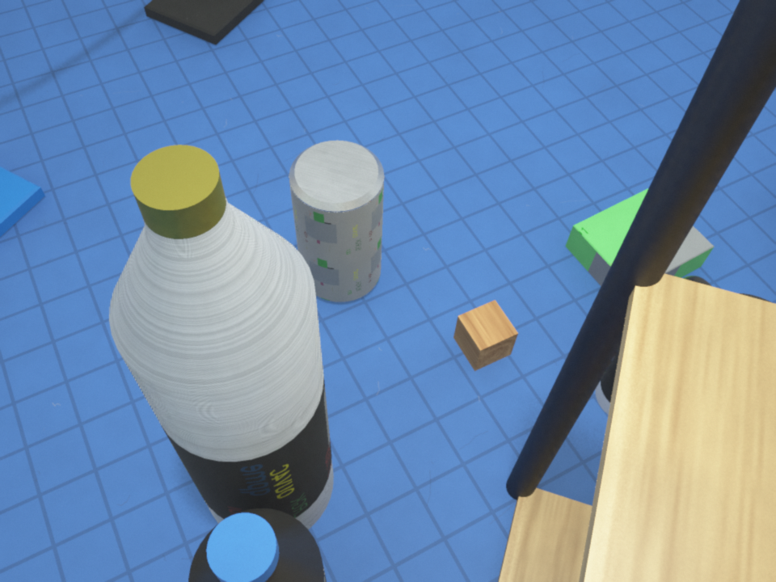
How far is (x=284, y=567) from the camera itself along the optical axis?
1.116ft

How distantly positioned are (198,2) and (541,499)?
1.995 feet

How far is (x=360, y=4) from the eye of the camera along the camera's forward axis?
80.9 centimetres

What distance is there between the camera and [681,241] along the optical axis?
0.871 feet

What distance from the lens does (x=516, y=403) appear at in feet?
1.806

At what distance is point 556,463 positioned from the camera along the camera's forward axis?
1.725 feet

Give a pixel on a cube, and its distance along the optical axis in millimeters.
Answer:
[485, 335], 544 millimeters

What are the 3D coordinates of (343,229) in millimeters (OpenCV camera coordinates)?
(-31, -43, 512)

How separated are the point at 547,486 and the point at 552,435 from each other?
11.9 cm

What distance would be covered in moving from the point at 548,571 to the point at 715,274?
0.297 m

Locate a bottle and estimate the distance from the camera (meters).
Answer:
[225,342], 0.286 meters

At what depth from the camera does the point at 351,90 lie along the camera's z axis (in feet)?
2.403

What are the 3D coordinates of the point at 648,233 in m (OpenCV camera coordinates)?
(0.093, -0.021, 0.264)

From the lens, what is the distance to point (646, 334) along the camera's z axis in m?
0.276

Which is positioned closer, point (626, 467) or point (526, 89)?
point (626, 467)

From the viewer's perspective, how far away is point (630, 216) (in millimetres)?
615

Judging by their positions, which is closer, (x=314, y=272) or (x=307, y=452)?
(x=307, y=452)

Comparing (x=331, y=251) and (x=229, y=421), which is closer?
(x=229, y=421)

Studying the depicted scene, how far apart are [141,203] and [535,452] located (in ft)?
0.940
